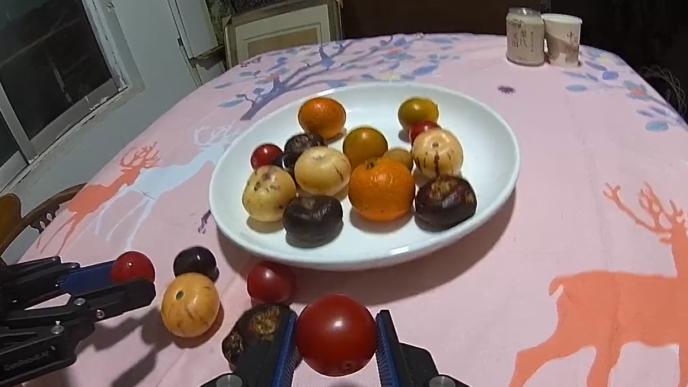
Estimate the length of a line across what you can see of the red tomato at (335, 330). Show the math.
True size ≈ 2.9 cm
Opposite edges: (335, 294), (335, 375)
Apparent size = 375 - 294 = 81 px
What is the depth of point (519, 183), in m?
0.250
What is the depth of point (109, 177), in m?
0.417
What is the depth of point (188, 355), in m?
0.198
